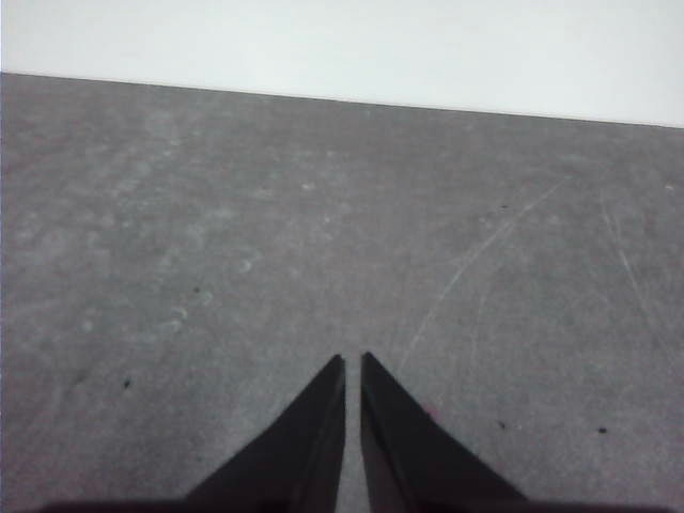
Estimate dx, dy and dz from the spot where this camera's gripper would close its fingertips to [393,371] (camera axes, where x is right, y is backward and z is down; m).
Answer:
(0.024, -0.152, 0.037)

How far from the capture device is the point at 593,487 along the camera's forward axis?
0.740 ft

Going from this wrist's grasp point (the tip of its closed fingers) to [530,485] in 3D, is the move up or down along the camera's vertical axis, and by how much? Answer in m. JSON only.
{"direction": "down", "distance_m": 0.077}

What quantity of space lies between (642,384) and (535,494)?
110 mm

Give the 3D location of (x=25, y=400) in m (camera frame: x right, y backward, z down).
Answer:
(-0.162, -0.240, 0.072)

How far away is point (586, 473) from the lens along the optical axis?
0.232 m

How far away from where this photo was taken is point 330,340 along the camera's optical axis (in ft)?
0.957

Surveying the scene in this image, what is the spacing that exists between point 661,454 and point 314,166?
0.373m

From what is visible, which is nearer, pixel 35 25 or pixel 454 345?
pixel 454 345

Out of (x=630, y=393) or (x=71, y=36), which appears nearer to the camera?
(x=630, y=393)

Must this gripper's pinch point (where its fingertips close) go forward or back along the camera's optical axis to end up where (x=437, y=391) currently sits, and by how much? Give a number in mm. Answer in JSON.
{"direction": "forward", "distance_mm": 143}

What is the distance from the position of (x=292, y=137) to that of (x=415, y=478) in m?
0.521

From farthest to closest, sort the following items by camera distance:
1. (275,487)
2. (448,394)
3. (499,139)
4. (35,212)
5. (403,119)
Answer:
(403,119)
(499,139)
(35,212)
(448,394)
(275,487)

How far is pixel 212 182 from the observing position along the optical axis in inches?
17.72

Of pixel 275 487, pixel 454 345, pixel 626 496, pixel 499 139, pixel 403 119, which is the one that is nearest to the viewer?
pixel 275 487

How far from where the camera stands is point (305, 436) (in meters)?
0.082

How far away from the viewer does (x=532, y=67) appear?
64.9 centimetres

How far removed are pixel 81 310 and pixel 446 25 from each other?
548 millimetres

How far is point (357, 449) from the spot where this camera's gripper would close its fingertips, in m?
0.127

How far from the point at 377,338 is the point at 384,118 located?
1.367ft

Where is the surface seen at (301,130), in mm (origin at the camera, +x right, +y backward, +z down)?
(-58, -577, -149)

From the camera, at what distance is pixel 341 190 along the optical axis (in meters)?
0.455

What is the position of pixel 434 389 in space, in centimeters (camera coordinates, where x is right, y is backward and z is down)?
(4.6, -26.7, 7.4)

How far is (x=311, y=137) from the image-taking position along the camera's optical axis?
0.562 m

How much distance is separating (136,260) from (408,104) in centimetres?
46.7

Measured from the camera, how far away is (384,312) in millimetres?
316

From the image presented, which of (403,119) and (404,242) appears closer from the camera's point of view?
(404,242)
